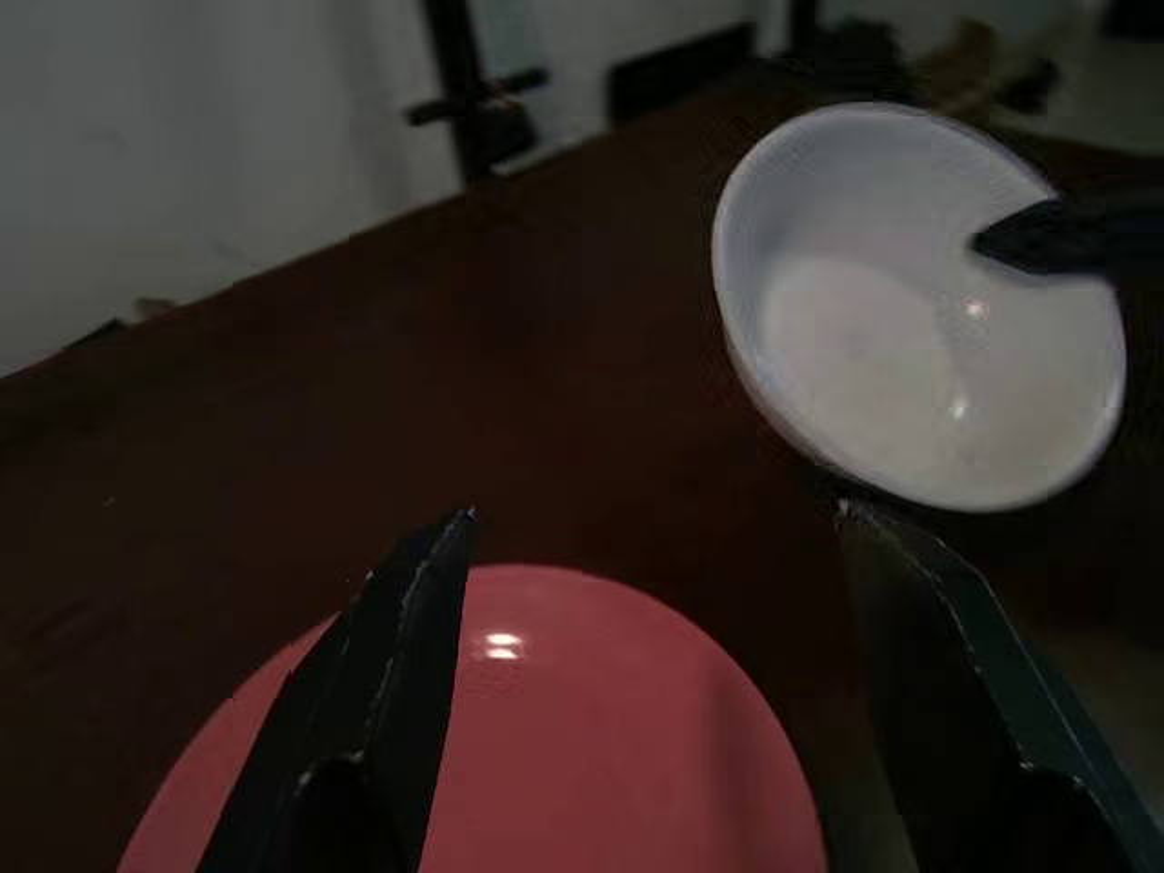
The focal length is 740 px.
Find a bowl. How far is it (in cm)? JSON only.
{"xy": [919, 355], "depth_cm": 29.2}
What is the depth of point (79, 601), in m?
0.32
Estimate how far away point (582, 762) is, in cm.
23.3
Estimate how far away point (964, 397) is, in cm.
28.3
